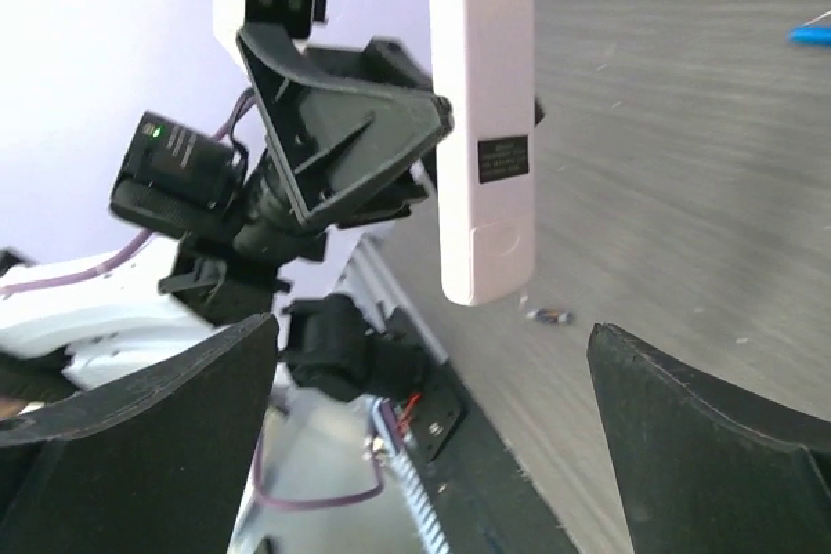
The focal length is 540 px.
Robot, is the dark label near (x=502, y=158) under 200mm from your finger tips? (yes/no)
Yes.
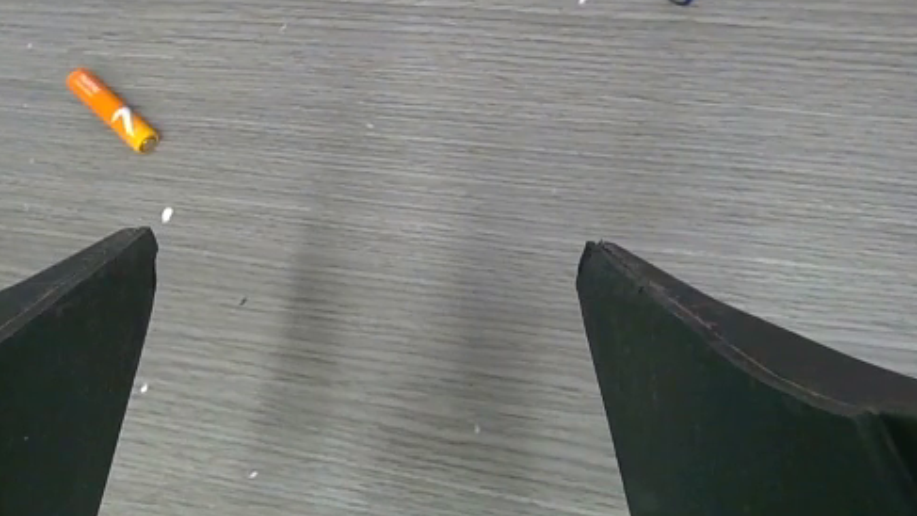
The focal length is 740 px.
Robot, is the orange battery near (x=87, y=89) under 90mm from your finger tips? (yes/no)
No.
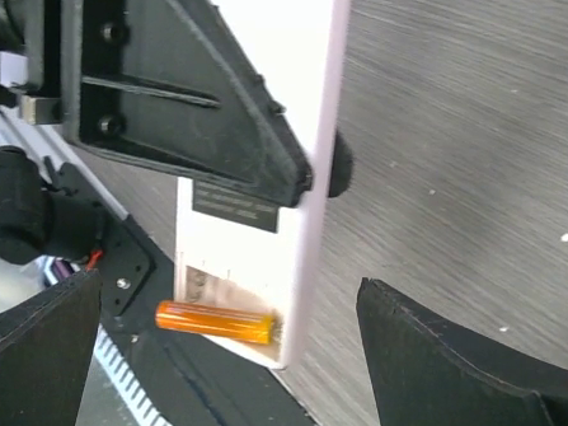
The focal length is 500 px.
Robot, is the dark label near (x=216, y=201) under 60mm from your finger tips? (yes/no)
Yes.
